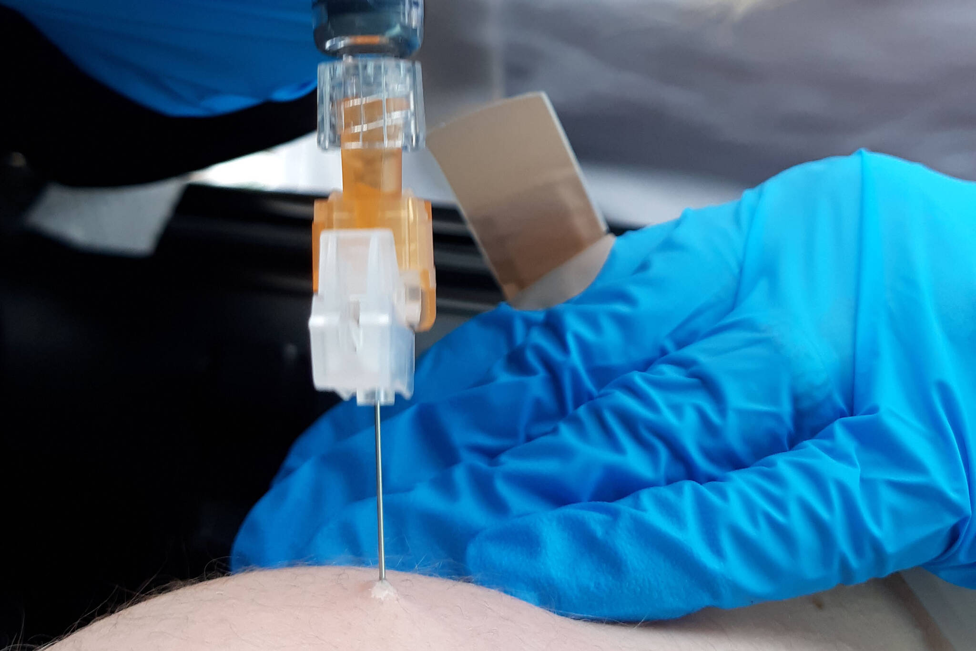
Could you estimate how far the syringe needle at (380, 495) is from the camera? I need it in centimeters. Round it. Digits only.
11

